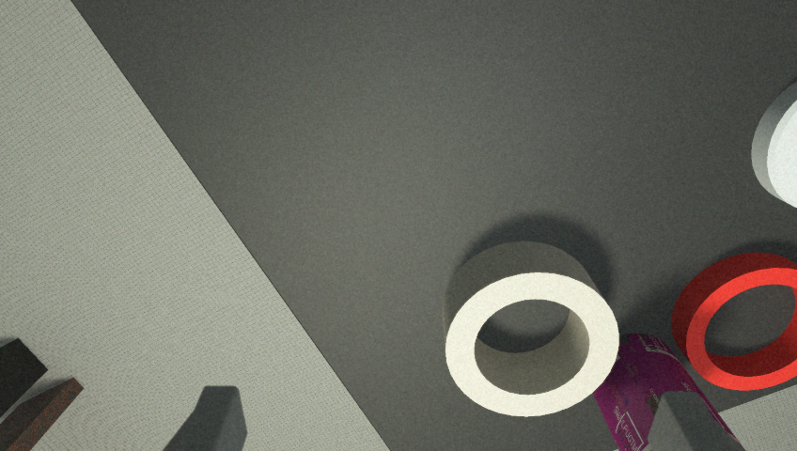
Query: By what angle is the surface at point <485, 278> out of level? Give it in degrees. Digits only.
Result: 90
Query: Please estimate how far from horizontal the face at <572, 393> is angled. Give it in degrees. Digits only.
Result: 0
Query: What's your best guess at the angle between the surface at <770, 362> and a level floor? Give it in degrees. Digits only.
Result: 90
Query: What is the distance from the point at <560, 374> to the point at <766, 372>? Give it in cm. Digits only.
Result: 15.3
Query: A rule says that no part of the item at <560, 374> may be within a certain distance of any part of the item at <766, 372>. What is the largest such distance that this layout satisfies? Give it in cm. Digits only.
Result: 5.7
